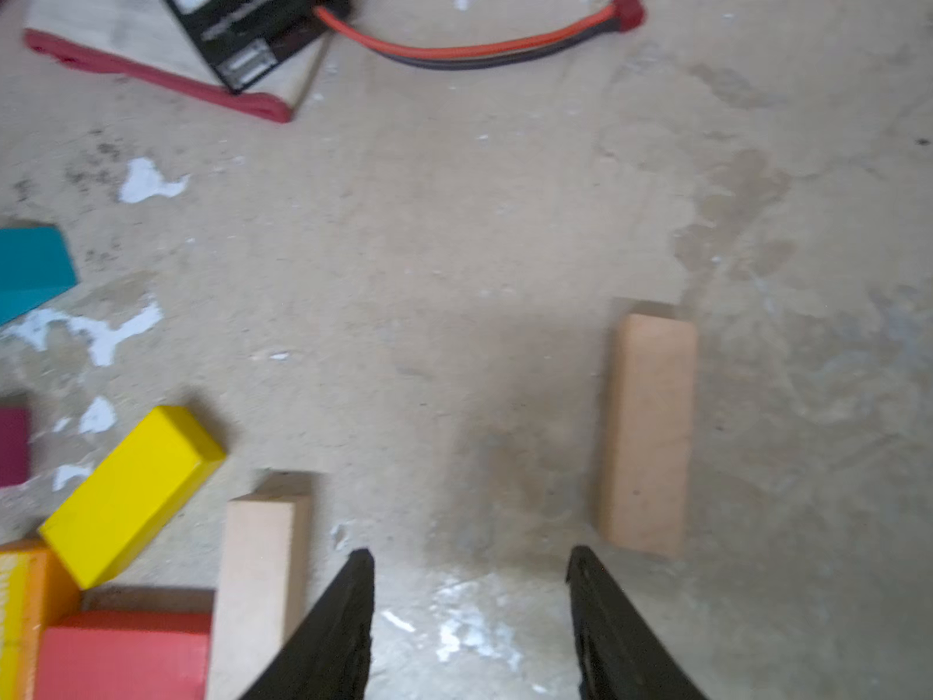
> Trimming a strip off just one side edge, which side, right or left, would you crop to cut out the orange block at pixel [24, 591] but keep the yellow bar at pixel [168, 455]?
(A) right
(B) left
B
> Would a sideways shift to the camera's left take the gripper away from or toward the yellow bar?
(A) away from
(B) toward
B
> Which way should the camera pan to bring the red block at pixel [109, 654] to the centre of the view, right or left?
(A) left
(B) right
A
